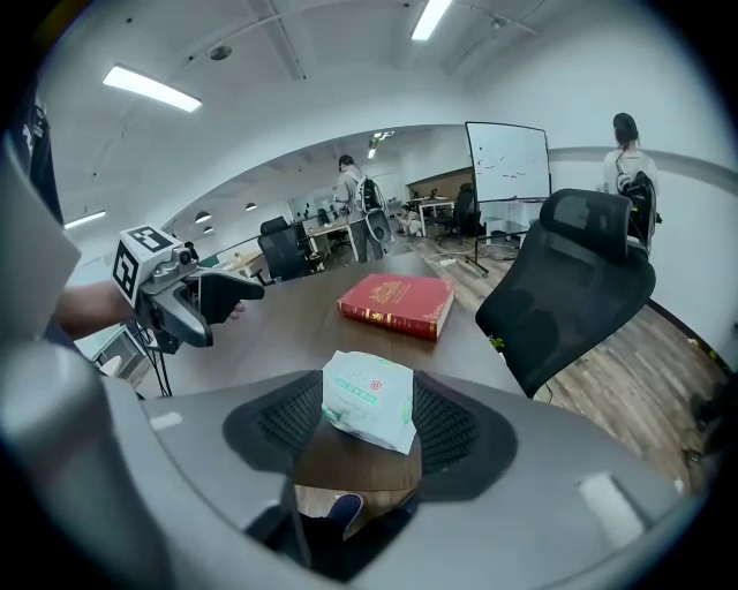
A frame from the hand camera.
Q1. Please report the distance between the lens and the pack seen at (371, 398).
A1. 0.23 m

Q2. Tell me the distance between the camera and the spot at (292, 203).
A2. 4.05 m

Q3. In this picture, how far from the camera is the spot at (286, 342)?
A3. 0.44 m

